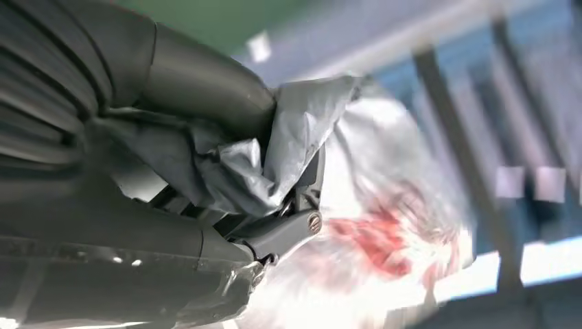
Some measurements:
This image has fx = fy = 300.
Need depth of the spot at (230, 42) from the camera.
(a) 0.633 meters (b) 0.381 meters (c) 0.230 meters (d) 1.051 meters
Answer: a
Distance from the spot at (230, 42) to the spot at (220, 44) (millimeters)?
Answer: 21 millimeters.
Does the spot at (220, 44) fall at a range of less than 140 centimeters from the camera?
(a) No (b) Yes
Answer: b
